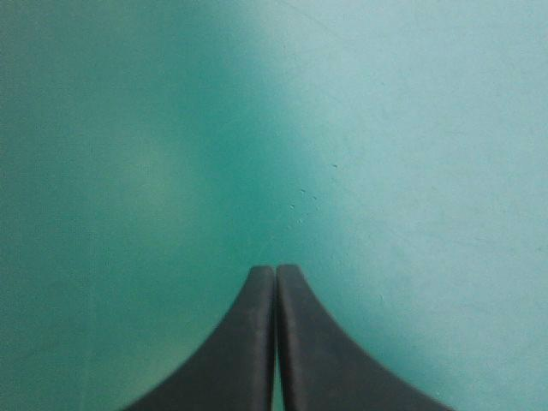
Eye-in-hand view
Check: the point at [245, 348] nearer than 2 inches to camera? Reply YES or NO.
NO
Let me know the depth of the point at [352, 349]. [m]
About 0.076 meters.
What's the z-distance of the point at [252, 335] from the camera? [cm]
I'd say 8.1 centimeters.
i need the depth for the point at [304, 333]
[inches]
The camera is 3.2 inches from the point at [304, 333].
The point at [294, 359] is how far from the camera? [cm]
That's 7.3 centimeters.
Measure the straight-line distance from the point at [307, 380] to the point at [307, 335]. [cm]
Roughly 1.5 centimeters in a straight line.
